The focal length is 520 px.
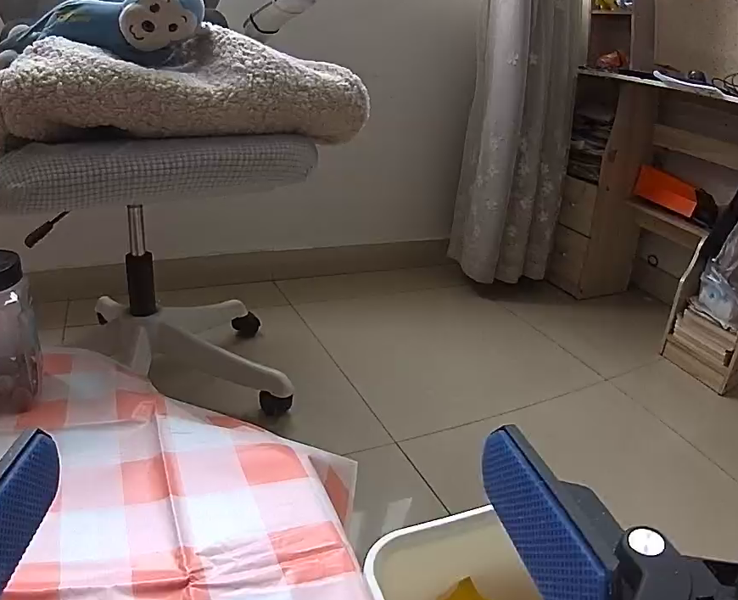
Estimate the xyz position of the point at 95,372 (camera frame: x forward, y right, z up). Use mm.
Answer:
(545, -314, -86)

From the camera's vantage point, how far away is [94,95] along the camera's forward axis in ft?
1.69

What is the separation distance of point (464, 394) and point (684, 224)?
90.5 cm

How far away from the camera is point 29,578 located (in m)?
0.28

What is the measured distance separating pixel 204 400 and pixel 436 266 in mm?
1002

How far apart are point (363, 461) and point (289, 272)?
79.2 centimetres

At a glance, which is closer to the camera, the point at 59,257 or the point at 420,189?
the point at 59,257

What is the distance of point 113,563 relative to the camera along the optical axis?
1.054 ft

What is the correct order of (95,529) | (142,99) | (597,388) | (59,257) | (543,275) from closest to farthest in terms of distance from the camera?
(95,529) → (142,99) → (597,388) → (59,257) → (543,275)

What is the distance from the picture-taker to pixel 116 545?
1.106 ft

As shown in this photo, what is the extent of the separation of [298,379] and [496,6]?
3.642 feet

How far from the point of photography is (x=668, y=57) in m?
1.49

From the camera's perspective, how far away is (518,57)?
1.26 metres

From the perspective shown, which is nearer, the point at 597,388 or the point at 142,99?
the point at 142,99

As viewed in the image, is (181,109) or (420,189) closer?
(181,109)

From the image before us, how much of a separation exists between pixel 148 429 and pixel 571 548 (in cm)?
46.3

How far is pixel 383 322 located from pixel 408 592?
934 millimetres

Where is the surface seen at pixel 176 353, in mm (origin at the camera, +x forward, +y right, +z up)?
(891, -343, -98)

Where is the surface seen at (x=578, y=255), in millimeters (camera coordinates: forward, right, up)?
(1570, 670, 134)

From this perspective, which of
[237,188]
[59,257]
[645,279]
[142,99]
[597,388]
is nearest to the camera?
[142,99]

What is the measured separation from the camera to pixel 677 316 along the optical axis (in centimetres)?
125.8

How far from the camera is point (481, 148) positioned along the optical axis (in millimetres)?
1420

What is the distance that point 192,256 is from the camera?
1.39m
